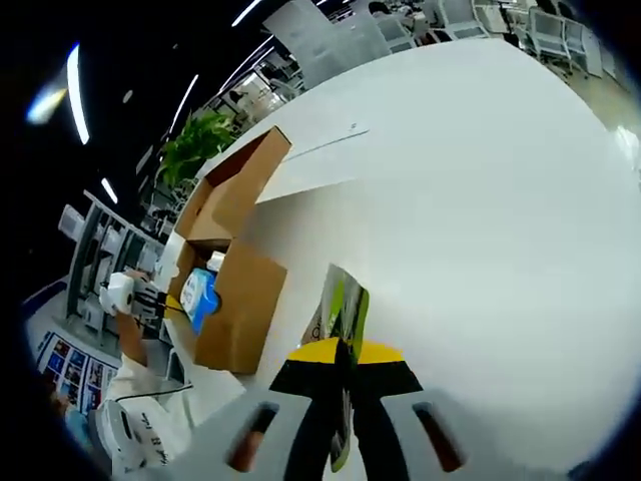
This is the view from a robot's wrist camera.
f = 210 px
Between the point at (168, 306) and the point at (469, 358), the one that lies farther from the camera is the point at (168, 306).
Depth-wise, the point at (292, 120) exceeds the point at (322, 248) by 375 mm.
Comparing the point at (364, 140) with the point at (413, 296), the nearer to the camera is the point at (413, 296).
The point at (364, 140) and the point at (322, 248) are 199 mm apart.
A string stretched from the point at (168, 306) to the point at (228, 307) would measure 274 mm.
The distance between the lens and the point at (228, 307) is 196 mm.
